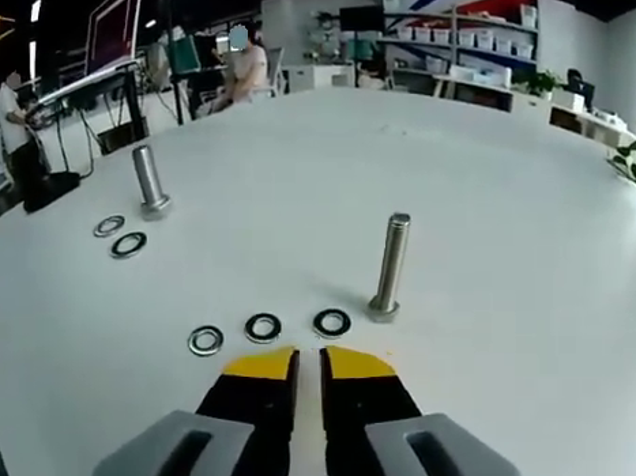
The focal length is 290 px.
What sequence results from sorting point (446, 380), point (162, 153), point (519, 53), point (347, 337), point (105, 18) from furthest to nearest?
point (519, 53) > point (105, 18) > point (162, 153) > point (347, 337) > point (446, 380)

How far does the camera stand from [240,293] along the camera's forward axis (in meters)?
0.160

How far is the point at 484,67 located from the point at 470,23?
2.784ft

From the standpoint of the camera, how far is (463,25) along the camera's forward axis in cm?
353.5

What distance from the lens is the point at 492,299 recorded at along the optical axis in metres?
0.146

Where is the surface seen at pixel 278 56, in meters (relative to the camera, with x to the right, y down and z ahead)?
(-0.311, -1.512, 2.038)

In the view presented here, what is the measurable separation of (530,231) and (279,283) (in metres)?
0.209

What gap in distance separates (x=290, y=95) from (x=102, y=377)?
33.99 inches

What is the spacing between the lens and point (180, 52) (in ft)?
4.650

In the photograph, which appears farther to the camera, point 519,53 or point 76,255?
point 519,53

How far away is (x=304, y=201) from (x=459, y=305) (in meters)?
0.153

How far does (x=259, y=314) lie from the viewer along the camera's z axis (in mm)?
146

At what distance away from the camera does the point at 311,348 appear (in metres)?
0.130

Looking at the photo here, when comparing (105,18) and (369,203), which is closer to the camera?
(369,203)

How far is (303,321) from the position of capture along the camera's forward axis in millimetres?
143

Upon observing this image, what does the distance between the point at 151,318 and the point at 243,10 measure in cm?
740.6

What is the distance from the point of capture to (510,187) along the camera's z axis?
269 millimetres

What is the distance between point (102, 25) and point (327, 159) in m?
0.788

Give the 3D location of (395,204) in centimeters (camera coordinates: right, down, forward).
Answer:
(6.6, -2.8, 23.9)

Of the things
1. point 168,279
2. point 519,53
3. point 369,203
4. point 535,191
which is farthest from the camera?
point 519,53

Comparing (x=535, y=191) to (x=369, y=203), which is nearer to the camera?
(x=369, y=203)

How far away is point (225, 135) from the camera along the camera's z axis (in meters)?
0.449

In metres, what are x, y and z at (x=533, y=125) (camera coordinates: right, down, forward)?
(0.611, -0.299, 0.593)
